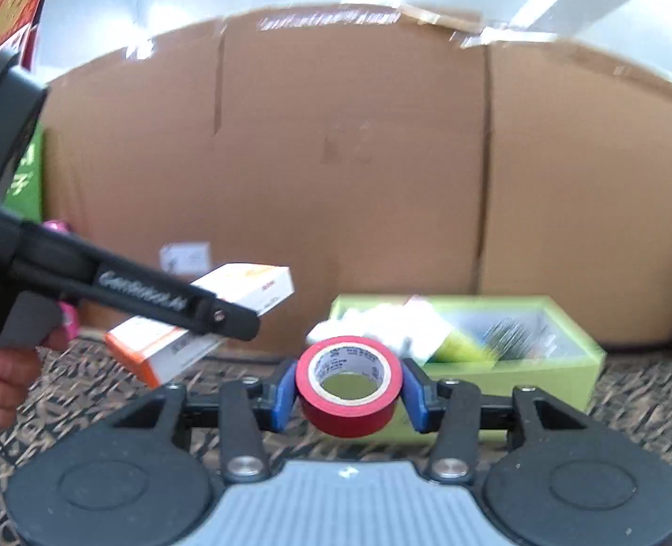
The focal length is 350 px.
[request] Which is closer: the point at [440, 402], the point at [124, 397]?
[1] the point at [440, 402] [2] the point at [124, 397]
[reply] 1
[request] Please tell me the depth of the point at [454, 249] as seen from the camera.
[1] 67.2 cm [2] 43.5 cm
[reply] 2
[request] Okay, the point at [585, 360] versus the point at [459, 285]: which one's closer to the camera?
[1] the point at [585, 360] [2] the point at [459, 285]
[reply] 1
[request] Estimate the distance between the camera and the point at [503, 52].
[1] 34.7 cm [2] 19.7 cm
[reply] 1
[request] Camera distance of the point at [281, 34]?
[1] 80.7 cm [2] 37.6 cm
[reply] 2
